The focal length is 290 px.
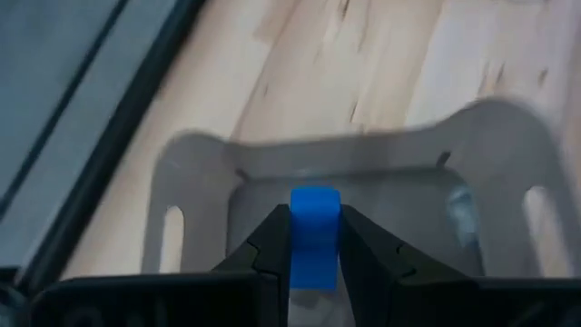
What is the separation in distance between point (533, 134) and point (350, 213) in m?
0.10

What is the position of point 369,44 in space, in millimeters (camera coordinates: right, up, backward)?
(65, 103, -249)

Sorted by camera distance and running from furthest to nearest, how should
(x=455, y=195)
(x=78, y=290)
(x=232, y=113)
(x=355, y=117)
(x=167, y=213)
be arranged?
(x=232, y=113), (x=355, y=117), (x=455, y=195), (x=167, y=213), (x=78, y=290)

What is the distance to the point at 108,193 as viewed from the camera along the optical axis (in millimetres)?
264

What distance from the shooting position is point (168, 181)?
16.7cm

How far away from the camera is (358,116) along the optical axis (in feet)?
0.76

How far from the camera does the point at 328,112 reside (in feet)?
0.79

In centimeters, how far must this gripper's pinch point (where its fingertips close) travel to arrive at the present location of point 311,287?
2.6

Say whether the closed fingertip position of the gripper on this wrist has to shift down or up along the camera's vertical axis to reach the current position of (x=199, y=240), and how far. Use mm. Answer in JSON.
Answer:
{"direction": "down", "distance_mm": 29}

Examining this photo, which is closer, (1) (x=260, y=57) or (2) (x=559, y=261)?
(2) (x=559, y=261)

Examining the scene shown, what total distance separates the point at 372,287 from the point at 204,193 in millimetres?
141

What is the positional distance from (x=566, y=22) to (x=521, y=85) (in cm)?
6.2

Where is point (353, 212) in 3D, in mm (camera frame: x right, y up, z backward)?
(20, -15, -99)

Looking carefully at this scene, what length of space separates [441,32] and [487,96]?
0.217 feet

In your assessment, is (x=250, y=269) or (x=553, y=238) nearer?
(x=250, y=269)

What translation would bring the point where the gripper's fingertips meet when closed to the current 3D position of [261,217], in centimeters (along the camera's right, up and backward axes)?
(-3.3, -2.0, -11.6)

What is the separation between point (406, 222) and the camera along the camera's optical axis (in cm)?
20.2

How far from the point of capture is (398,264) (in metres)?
0.07

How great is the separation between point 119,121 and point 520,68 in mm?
331

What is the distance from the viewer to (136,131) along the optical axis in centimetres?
27.6

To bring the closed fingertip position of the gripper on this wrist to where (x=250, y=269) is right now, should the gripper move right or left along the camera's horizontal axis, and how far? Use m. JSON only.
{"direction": "left", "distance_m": 0.019}

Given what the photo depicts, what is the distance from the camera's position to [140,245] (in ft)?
0.79

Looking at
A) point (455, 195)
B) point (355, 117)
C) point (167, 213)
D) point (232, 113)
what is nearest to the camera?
point (167, 213)

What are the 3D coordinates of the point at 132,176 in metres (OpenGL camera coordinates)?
(-0.143, -0.009, -0.263)

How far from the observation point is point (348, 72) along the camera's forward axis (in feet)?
0.81

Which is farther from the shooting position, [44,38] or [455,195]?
[44,38]

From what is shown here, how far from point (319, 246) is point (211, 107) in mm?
200
